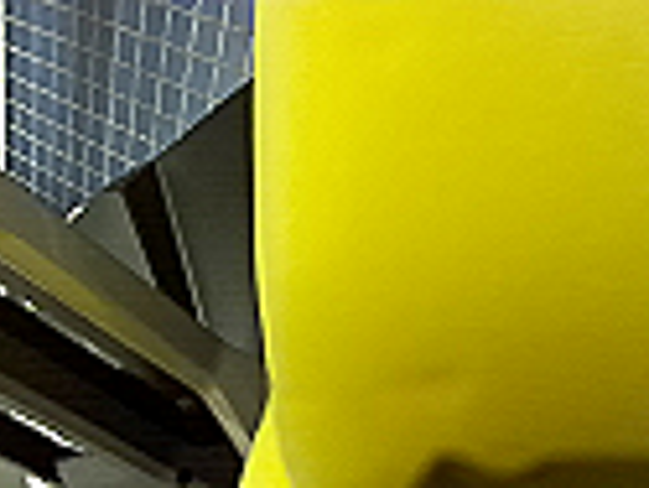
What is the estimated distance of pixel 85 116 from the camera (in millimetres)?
775

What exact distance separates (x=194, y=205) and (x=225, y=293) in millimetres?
83

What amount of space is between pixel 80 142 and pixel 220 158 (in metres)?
0.567

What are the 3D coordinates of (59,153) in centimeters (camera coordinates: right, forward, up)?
(-50.0, 83.4, 17.2)

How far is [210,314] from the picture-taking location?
40.2 cm

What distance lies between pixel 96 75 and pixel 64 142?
0.529 feet

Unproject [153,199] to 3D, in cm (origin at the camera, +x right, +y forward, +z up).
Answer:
(-16.1, 42.0, 4.2)

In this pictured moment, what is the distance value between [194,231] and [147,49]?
422 mm

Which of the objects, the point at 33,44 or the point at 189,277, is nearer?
the point at 189,277

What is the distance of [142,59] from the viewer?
0.683 meters

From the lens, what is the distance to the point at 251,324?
0.378 meters

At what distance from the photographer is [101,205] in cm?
41.5

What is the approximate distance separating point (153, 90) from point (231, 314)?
0.466m

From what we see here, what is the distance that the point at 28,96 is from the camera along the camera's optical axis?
0.827 m

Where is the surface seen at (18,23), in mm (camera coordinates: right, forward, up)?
(-548, 786, 396)

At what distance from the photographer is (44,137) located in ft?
2.759

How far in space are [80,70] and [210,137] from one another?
52.6cm

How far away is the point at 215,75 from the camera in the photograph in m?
0.636

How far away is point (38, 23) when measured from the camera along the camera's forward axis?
0.762 meters

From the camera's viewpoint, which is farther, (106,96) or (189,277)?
(106,96)
